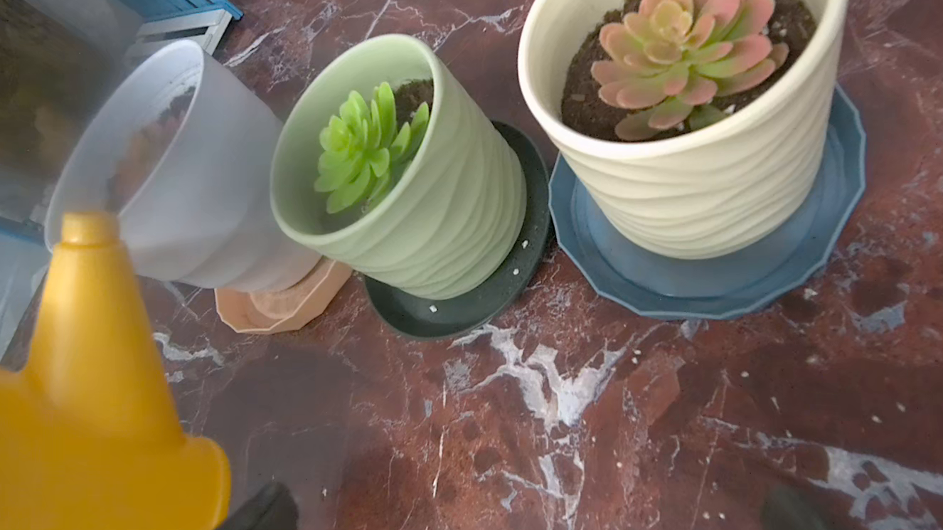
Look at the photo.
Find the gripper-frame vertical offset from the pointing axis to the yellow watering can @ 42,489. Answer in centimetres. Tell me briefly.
It's 4.0 centimeters down in the gripper's frame.
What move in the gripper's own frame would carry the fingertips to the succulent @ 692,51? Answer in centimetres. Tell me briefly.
Move 5.5 centimeters right, 6.6 centimeters up and 11.0 centimeters forward.
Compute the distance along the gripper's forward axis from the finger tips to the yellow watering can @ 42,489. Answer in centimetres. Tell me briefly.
Roughly 3.1 centimeters.
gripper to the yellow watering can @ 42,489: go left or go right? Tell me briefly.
The yellow watering can @ 42,489? left.
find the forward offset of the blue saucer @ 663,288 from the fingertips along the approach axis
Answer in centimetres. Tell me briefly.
12.5 centimeters more.
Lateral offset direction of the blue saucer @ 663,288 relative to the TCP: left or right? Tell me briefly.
Right, I think.
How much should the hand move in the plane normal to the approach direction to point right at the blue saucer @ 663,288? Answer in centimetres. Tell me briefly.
The gripper should go 6.2 centimeters right and 3.3 centimeters down.
